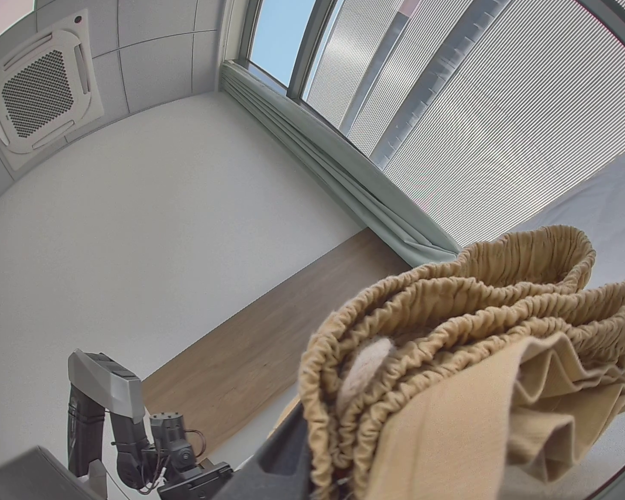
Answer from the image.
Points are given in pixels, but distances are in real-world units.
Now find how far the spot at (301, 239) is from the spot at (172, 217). 0.74 m
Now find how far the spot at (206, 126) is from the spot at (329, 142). 1.07 m
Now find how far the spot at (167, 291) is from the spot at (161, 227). 0.38 m
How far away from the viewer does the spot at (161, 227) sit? 1.11 m
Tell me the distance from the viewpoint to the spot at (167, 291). 0.95 m
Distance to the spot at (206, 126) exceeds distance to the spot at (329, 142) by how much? 0.35 m
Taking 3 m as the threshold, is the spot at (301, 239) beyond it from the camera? no
